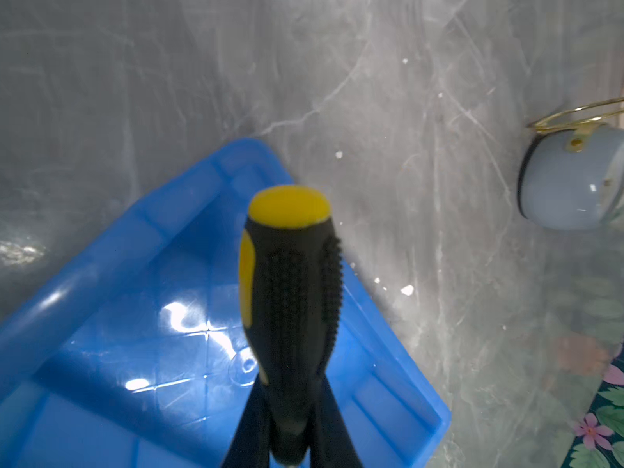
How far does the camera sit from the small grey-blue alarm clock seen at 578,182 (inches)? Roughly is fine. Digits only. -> 9
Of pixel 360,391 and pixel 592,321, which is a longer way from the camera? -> pixel 592,321
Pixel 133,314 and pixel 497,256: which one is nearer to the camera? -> pixel 133,314
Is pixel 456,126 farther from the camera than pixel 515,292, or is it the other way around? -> pixel 515,292
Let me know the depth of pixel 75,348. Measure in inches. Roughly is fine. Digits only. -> 4
